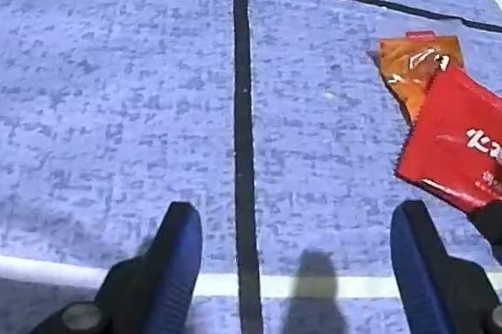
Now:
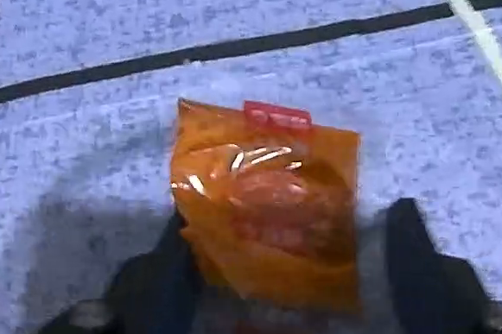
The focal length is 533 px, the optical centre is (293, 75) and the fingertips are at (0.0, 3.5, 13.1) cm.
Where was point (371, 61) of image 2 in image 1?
[471, 38]
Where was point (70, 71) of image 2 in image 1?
out of view
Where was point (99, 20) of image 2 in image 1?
out of view
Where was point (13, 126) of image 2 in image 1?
out of view
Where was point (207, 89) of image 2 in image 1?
[390, 21]
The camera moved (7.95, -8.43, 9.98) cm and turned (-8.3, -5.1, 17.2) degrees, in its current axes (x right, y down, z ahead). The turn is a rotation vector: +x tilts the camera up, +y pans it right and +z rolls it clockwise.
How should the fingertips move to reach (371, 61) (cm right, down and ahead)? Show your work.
In image 1: (471, 38)
Lens distortion: small
Corrected for the turn = (471, 38) rotated by (8.3, 5.1, -17.2) degrees = (499, -105)
Parallax in y = -105 - 61 = -166 px
Pixels from centre = -105 - 75 = -180 px
Depth = (focal length * move down - pixels from centre * move ahead) / parallax = (533 * (-8.43) - (-180) * 9.98) / (-166) = (-4493.19 - (-1796.4)) / (-166) = -2696.79 / (-166) = 16.2 cm
Right of the camera = (x - centre x) * depth / focal length = (371 - 293) * 16.2 / 533 = 2.4 cm
Down from the camera = (y - centre y) * depth / focal length = (61 - 75) * 16.2 / 533 = -0.4 cm
Offset = (right, down, depth) - fingertips = (2.4, -0.4, 16.2) - (0.0, 3.5, 13.1) = (2.4, -3.9, 3.1) cm
Between the fingers? no
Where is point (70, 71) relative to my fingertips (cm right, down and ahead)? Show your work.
In image 1: out of view, so can't triangulate
Depth: about 15.4 cm
Right of the camera: about -6.9 cm
Down from the camera: about -0.1 cm
Offset = (right, down, depth) - fingertips = (-6.9, -0.1, 15.4) - (0.0, 3.5, 13.1) = (-6.9, -3.6, 2.3) cm
Between the fingers? no
